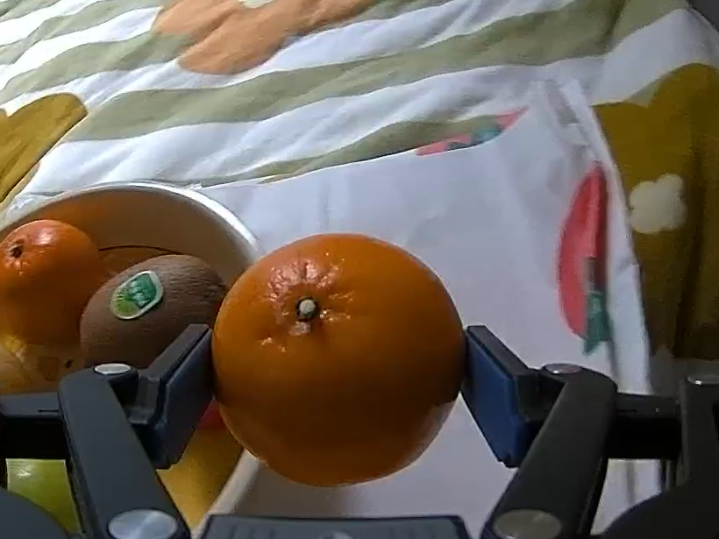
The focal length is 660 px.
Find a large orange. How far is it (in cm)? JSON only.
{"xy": [335, 342], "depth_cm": 11.6}
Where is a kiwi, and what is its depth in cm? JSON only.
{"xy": [136, 315], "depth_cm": 23.2}
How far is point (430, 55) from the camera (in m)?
0.65
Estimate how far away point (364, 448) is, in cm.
11.6
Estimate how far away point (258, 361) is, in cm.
11.8
